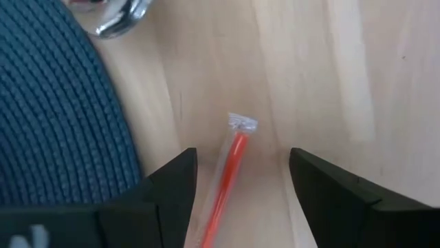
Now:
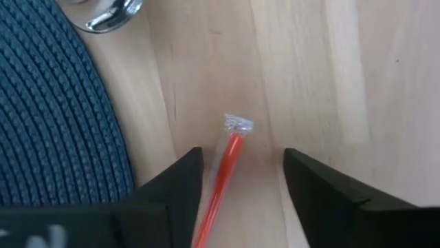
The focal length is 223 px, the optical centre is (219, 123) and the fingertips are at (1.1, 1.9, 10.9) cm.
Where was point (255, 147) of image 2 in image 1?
[262, 146]
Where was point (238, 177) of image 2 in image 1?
[244, 176]
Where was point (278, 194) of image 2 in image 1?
[284, 193]
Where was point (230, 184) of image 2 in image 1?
[235, 183]
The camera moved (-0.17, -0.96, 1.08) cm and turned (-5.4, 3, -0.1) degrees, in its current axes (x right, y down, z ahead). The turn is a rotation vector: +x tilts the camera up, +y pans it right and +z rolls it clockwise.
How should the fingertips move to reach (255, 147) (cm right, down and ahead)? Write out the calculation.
In image 1: (262, 146)
Lens distortion: small
Corrected for the turn = (262, 146) rotated by (5.4, -3, 0.1) degrees = (250, 125)
Disparity in y = 125 - 147 = -22 px
Pixels from centre = 125 - 123 = 2 px
Depth = (focal length × move down - pixels from centre × move ahead) / disparity = (223 × (-0.96) - 2 × 1.08) / (-22) = (-214.08 - 2.16) / (-22) = -216.24 / (-22) = 9.8 cm
Right of the camera = (x - centre x) × depth / focal length = (255 - 219) × 9.8 / 223 = 1.6 cm
Down from the camera = (y - centre y) × depth / focal length = (147 - 123) × 9.8 / 223 = 1.1 cm
Offset = (right, down, depth) - fingertips = (1.6, 1.1, 9.8) - (1.1, 1.9, 10.9) = (0.5, -0.8, -1.1) cm
Between the fingers? maybe
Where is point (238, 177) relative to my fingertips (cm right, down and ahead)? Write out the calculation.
In image 1: (244, 176)
Lens distortion: small
Corrected for the turn = (244, 176) rotated by (5.4, -3, 0.1) degrees = (232, 154)
Disparity in y = 154 - 177 = -23 px
Pixels from centre = 154 - 123 = 31 px
Depth = (focal length × move down - pixels from centre × move ahead) / disparity = (223 × (-0.96) - 31 × 1.08) / (-23) = (-214.08 - 33.48) / (-23) = -247.56 / (-23) = 10.8 cm
Right of the camera = (x - centre x) × depth / focal length = (238 - 219) × 10.8 / 223 = 0.9 cm
Down from the camera = (y - centre y) × depth / focal length = (177 - 123) × 10.8 / 223 = 2.6 cm
Offset = (right, down, depth) - fingertips = (0.9, 2.6, 10.8) - (1.1, 1.9, 10.9) = (-0.2, 0.7, -0.1) cm
Between the fingers? yes
